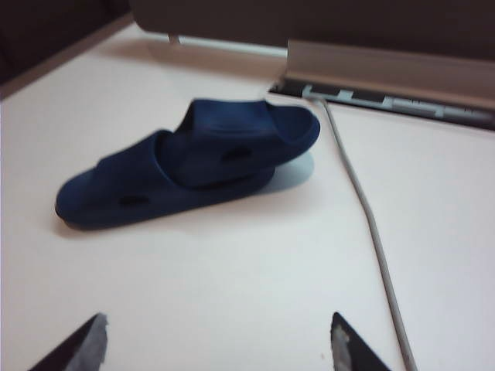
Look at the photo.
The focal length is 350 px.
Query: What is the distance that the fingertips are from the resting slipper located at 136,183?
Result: About 34.6 centimetres from the resting slipper located at 136,183.
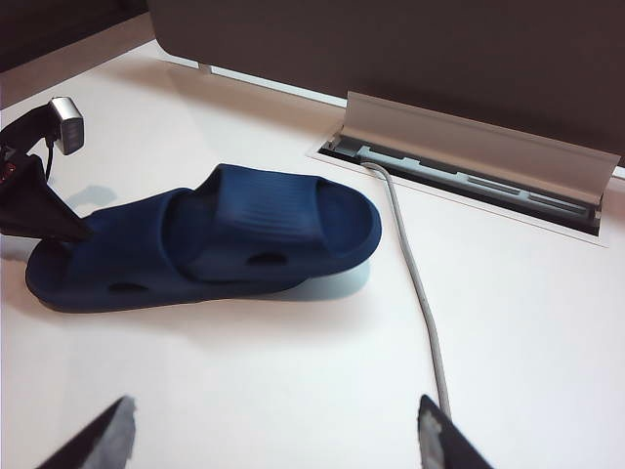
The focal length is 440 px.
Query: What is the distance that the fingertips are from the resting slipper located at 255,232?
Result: About 29.1 centimetres from the resting slipper.
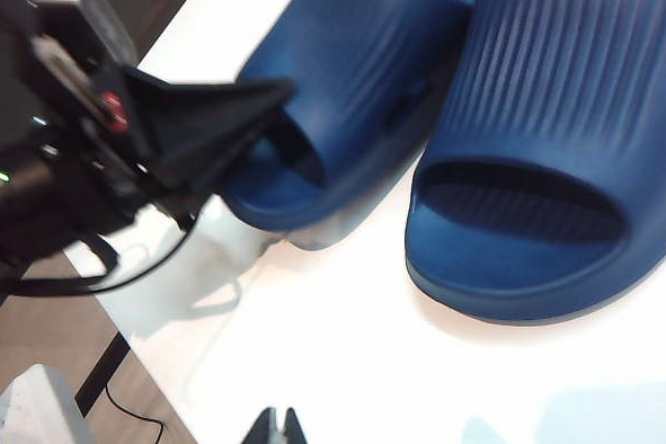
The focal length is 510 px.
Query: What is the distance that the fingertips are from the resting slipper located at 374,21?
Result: About 20.6 centimetres from the resting slipper located at 374,21.
